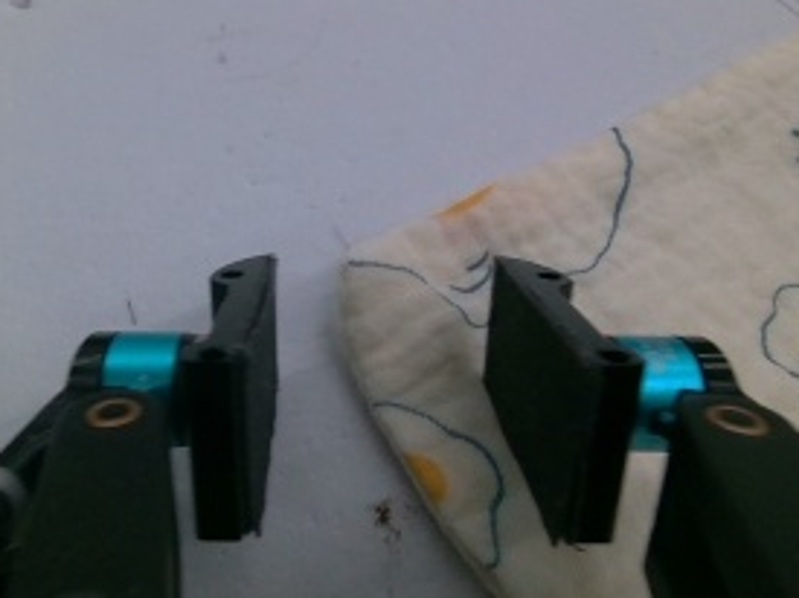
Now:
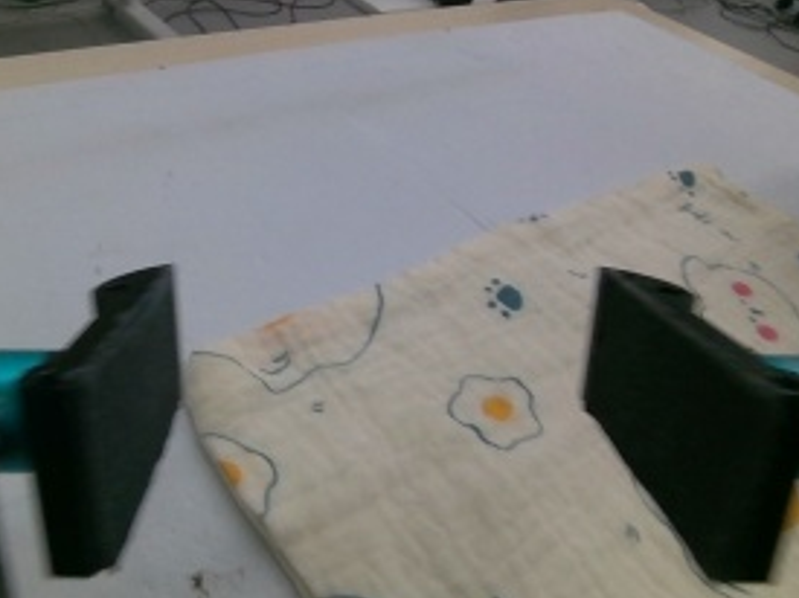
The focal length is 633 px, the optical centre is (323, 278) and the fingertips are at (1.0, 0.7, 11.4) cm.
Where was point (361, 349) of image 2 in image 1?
[605, 244]
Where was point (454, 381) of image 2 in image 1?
[764, 296]
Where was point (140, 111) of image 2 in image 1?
out of view
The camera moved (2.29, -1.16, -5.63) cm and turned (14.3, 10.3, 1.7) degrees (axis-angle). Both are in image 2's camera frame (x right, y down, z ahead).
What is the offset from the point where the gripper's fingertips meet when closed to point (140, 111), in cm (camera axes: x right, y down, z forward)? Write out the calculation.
In image 1: out of view, so can't triangulate
Depth ~ 29.4 cm
Right of the camera = (x - centre x) * depth / focal length = (140 - 323) * 29.4 / 633 = -8.5 cm
Down from the camera = (y - centre y) * depth / focal length = (111 - 278) * 29.4 / 633 = -7.8 cm
Offset = (right, down, depth) - fingertips = (-8.5, -7.8, 29.4) - (1.0, 0.7, 11.4) = (-9.5, -8.5, 18.0) cm
Would closing now pinch that exact spot? no
